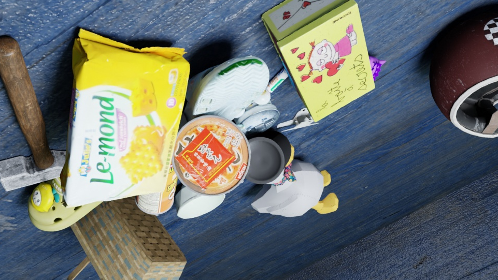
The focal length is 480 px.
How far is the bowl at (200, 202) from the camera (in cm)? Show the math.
Opposite edges: (176, 194), (222, 202)
True size across the view ≈ 10.7 cm
Size in pixels = sqrt((222 - 176)^2 + (202 - 194)^2) = 47 px
Depth = focal length * true size / size in pixels = 480 * 10.7 / 47 = 109.3 cm
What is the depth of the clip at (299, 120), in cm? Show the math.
Opposite edges: (280, 131), (309, 112)
True size across the view ≈ 7.4 cm
Size in pixels = sqrt((309 - 280)^2 + (131 - 112)^2) = 35 px
Depth = focal length * true size / size in pixels = 480 * 7.4 / 35 = 101.5 cm
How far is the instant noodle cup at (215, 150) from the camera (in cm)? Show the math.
Opposite edges: (211, 115), (211, 195)
True size across the view ≈ 13.0 cm
Size in pixels = 195 - 115 = 80 px
Depth = focal length * true size / size in pixels = 480 * 13.0 / 80 = 78.0 cm
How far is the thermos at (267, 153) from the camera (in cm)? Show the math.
Opposite edges: (269, 129), (269, 184)
True size across the view ≈ 10.9 cm
Size in pixels = 184 - 129 = 55 px
Depth = focal length * true size / size in pixels = 480 * 10.9 / 55 = 95.1 cm
